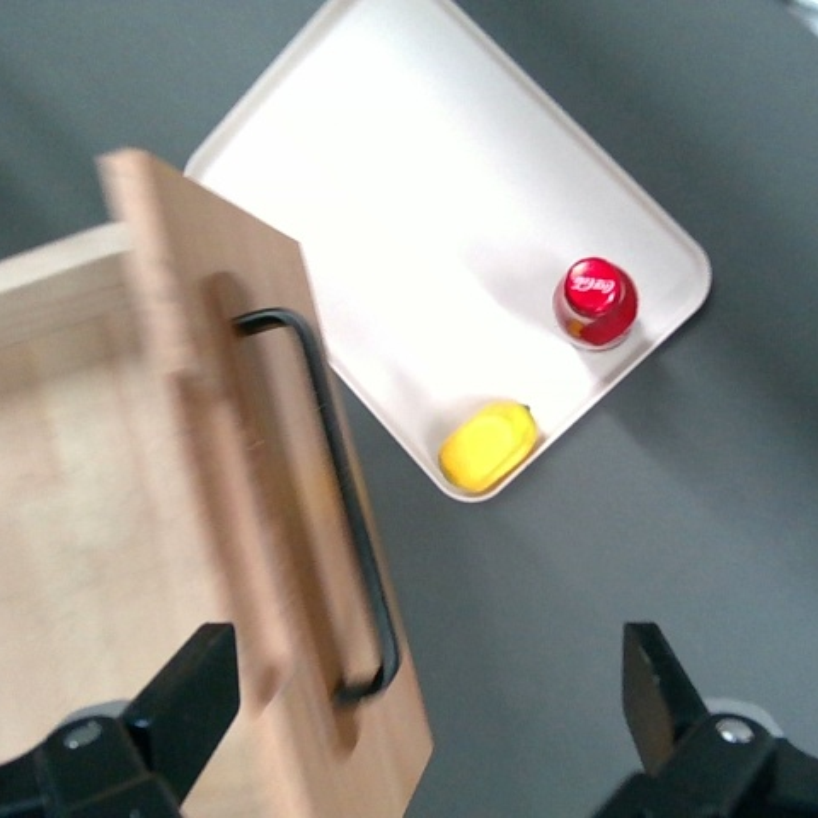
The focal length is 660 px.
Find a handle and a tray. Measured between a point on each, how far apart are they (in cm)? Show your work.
Handle: at (258, 322), depth ≈ 27.5 cm
Tray: at (440, 191), depth ≈ 53.1 cm
Gap in the image plane ≈ 15.5 cm
Depth gap = 53.1 - 27.5 = 25.6 cm
Straight-line distance = sqrt(gap in the image plane^2 + depth gap^2) = sqrt(15.5^2 + 25.6^2) = 29.9 cm
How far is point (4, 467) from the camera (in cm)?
36.2
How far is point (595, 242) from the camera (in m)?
0.510
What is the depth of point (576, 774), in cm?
52.2
